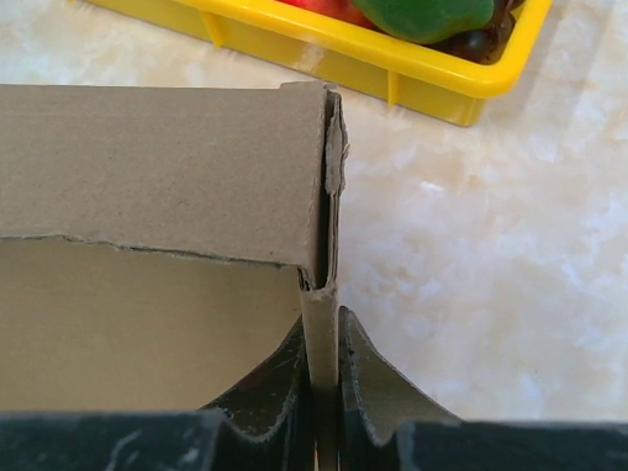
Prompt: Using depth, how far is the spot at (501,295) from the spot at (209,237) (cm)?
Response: 21.2 centimeters

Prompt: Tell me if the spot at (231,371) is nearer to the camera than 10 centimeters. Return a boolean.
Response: False

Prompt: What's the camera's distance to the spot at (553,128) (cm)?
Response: 28.1 centimeters

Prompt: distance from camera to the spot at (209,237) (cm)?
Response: 7.8 centimeters

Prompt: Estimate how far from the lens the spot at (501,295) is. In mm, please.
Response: 252 millimeters

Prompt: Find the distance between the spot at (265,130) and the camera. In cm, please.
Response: 10.0 centimeters

